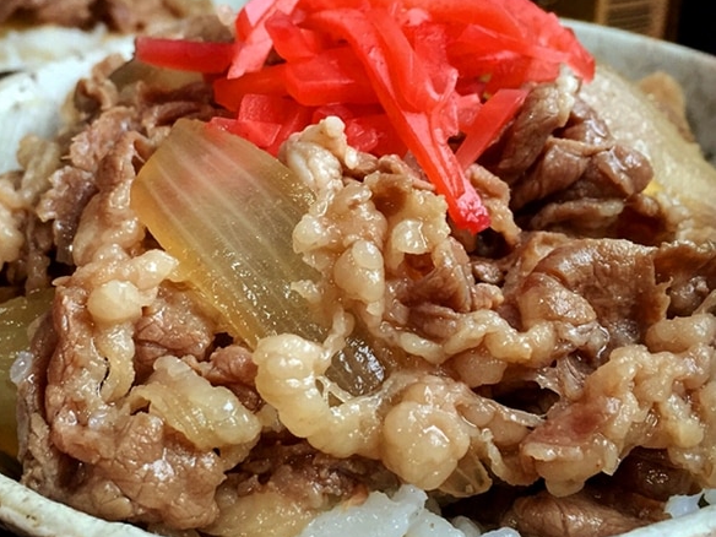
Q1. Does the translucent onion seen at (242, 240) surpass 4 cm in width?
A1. No

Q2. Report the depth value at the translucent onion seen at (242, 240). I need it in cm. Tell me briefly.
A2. Roughly 20.7 cm from the viewpoint.

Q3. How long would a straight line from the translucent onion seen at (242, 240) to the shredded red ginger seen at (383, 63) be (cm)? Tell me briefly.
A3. 3.4 cm

